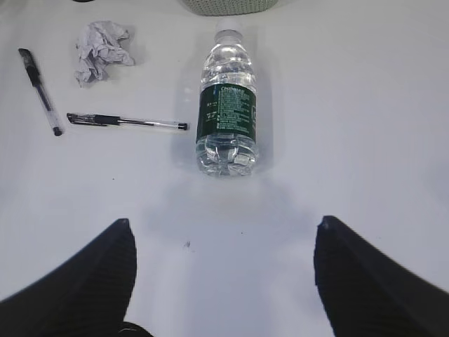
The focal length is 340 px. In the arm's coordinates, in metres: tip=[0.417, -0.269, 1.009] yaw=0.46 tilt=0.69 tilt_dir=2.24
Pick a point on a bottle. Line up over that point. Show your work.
Bottle: at (226, 149)
Going straight down, the gripper lands at: (257, 236)
Offset right in the image ≈ -0.024 m
Offset up in the image ≈ 0.079 m
Image right, in the arm's axes = (cos(yaw), sin(yaw)) = (cos(0.46), sin(0.46)) = (0.896, 0.444)
Image up, in the arm's axes = (-sin(yaw), cos(yaw)) = (-0.444, 0.896)
Move = offset right * image right + offset up * image up = -0.024 * (0.896, 0.444) + 0.079 * (-0.444, 0.896) = (-0.057, 0.060) m
New position = tip + move = (0.417, -0.269) + (-0.057, 0.060) = (0.360, -0.209) m
Length of the move = sqrt((-0.057)^2 + 0.060^2) = 0.083 m
Lined up before the move (within 0.02 m)? 0.083 >= 0.02, so no
